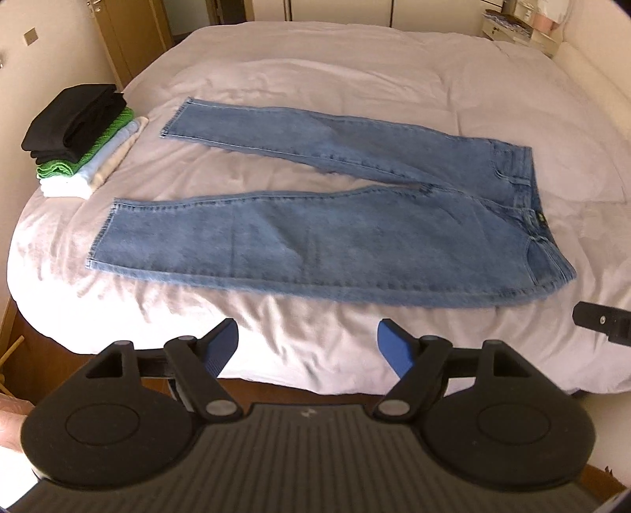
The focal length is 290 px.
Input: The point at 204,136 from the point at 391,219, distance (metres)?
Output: 0.492
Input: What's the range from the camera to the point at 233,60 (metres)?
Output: 0.803
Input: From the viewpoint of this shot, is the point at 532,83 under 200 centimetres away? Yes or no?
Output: Yes
